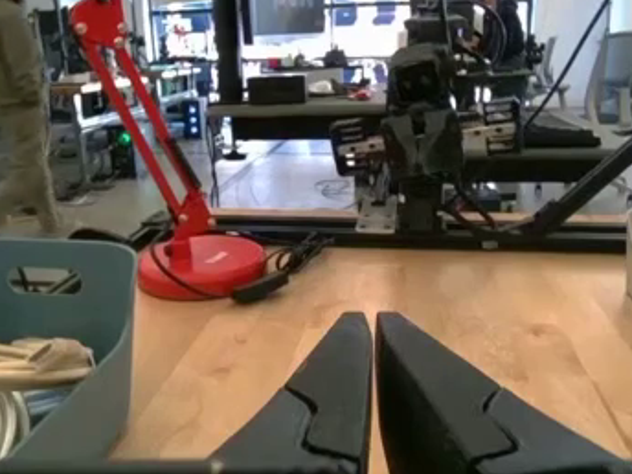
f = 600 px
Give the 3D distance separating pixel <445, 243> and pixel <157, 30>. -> 4.46 metres.
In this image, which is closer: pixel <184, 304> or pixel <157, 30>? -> Pixel <184, 304>.
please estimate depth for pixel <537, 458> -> 0.06 metres.
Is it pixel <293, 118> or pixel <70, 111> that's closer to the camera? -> Pixel <293, 118>.
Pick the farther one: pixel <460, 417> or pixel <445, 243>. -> Pixel <445, 243>.
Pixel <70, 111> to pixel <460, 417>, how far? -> 4.46 metres.
